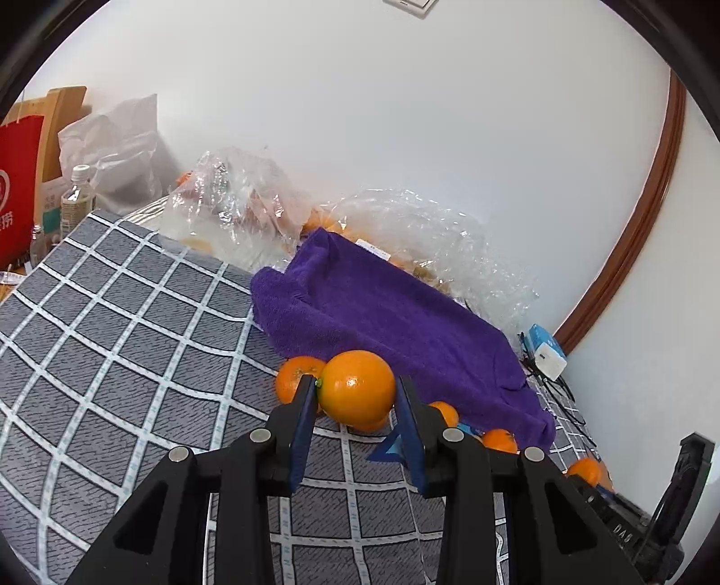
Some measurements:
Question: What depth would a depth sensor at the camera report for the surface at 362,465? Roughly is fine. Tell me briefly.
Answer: Roughly 17 centimetres from the viewpoint.

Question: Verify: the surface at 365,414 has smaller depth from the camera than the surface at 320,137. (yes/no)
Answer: yes

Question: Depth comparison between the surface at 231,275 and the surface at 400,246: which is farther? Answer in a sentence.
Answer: The surface at 400,246 is further.

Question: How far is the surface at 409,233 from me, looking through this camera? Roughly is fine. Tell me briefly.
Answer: About 45 centimetres.

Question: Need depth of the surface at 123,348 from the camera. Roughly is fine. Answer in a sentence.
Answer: I'd estimate 13 centimetres.

